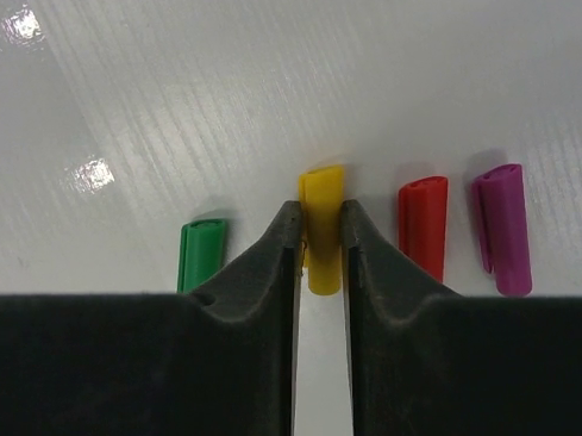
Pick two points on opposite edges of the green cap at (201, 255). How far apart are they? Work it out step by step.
True span ≈ 1.3 cm
Edges: (180, 254), (222, 256)
Apparent span = √((222 - 180)² + (256 - 254)²) = 42 px
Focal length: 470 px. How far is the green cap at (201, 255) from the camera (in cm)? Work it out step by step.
Depth = focal length · true span / apparent span = 470 · 1.3 / 42 = 14.5 cm
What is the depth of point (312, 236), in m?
0.145
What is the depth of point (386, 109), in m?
0.142
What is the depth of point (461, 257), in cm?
15.2
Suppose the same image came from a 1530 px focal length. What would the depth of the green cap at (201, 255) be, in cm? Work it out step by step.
Depth = focal length · true span / apparent span = 1530 · 1.3 / 42 = 47.4 cm
